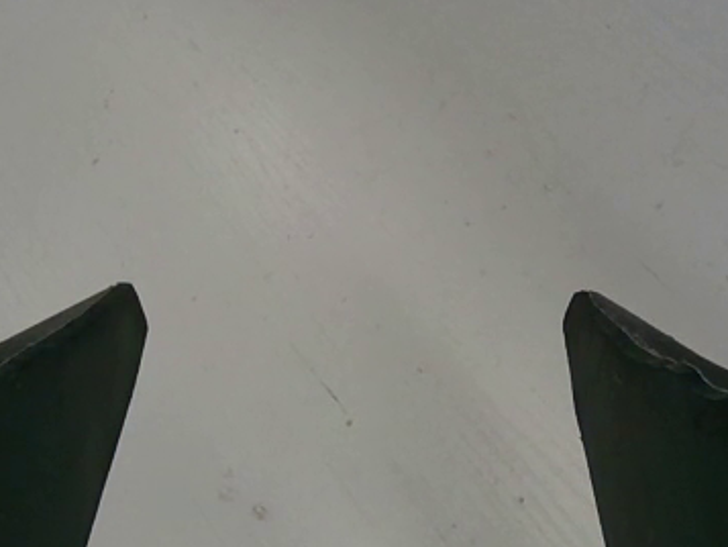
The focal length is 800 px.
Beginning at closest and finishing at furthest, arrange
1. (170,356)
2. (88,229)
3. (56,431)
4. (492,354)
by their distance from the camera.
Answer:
(56,431) < (492,354) < (170,356) < (88,229)

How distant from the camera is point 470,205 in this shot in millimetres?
351

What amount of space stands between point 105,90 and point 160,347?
14.7cm

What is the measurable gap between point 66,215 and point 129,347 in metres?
0.261

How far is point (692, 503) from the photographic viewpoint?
93 millimetres

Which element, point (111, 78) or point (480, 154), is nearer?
point (480, 154)

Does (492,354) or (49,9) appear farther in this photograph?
(49,9)

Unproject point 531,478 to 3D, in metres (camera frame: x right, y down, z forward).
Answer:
(0.063, 0.077, 0.305)

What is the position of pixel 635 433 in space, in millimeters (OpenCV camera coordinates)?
(38, 23, 113)

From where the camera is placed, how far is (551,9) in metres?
0.382

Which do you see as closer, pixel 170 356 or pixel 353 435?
pixel 353 435

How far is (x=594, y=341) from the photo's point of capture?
5.26 inches

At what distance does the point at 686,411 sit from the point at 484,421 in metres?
0.225

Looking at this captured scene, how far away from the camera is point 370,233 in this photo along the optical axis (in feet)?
1.162

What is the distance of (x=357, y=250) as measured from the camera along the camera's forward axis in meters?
0.352

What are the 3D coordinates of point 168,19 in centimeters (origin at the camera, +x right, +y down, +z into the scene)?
(-10.5, -13.6, 42.2)

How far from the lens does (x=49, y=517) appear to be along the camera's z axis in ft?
0.377

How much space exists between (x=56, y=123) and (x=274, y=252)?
144 mm

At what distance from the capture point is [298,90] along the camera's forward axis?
39.0cm

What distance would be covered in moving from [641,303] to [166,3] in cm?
29.1

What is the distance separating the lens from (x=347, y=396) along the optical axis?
329mm

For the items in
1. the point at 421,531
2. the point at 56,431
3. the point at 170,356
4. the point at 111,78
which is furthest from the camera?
the point at 111,78

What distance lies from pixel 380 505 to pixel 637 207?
0.163m
